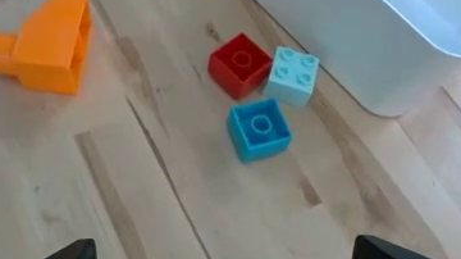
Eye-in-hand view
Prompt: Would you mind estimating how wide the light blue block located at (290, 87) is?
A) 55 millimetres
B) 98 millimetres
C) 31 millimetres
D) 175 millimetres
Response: C

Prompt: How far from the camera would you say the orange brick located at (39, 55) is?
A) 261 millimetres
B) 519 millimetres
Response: A

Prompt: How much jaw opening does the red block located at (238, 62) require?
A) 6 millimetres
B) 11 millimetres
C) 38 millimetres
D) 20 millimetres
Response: C

